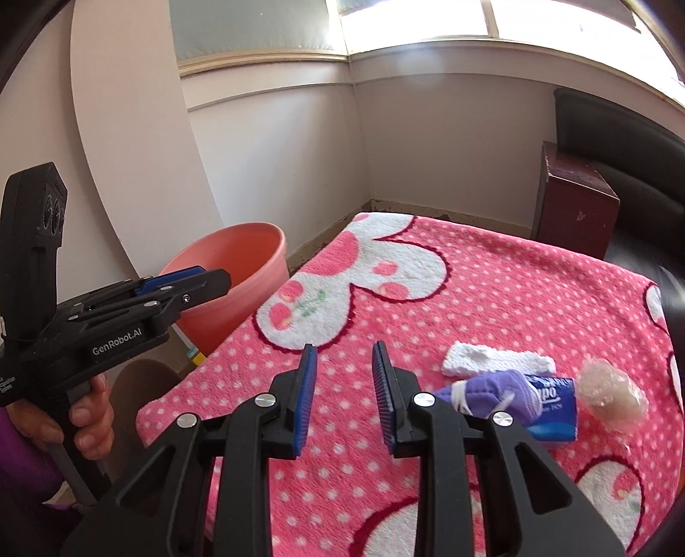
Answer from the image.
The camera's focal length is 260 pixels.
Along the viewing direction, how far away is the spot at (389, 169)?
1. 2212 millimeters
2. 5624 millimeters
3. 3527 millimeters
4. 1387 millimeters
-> 4
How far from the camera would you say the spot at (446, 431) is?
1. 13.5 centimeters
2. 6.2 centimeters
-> 2
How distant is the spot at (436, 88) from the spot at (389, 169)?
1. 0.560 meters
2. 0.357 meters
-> 1
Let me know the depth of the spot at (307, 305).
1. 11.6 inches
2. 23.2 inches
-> 1
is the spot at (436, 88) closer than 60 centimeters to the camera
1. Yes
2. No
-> 2
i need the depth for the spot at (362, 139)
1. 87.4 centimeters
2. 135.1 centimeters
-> 2
